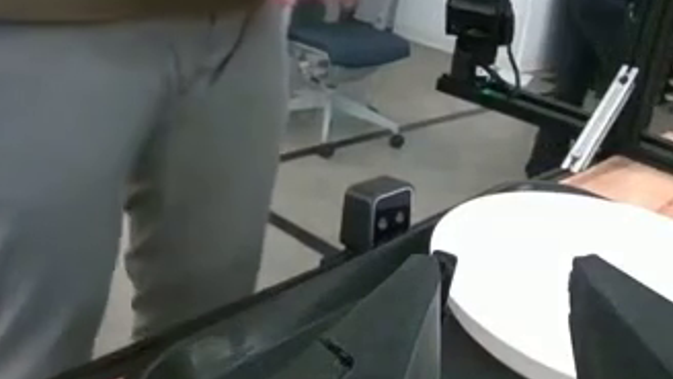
What depth would a depth sensor at the camera report for the person @ (x=111, y=17)? Roughly is fine.
Roughly 58 cm
Report the depth value at the spot at pixel (x=610, y=166). Roughly is fine.
Roughly 71 cm
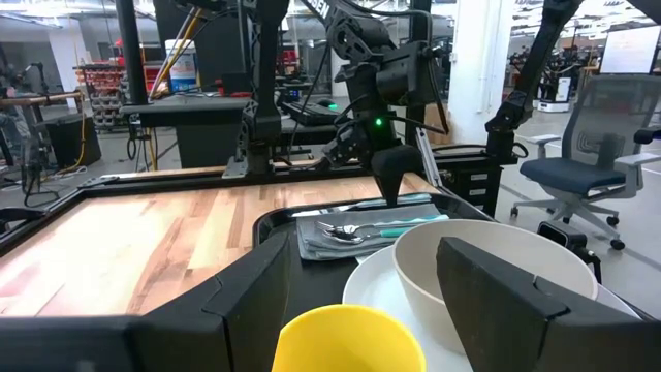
What depth would a depth sensor at the camera report for the white bowl @ (x=418, y=272)? Roughly is fine.
Roughly 37 cm
Report the depth value at the spot at pixel (x=177, y=198). Roughly is fine.
Roughly 70 cm
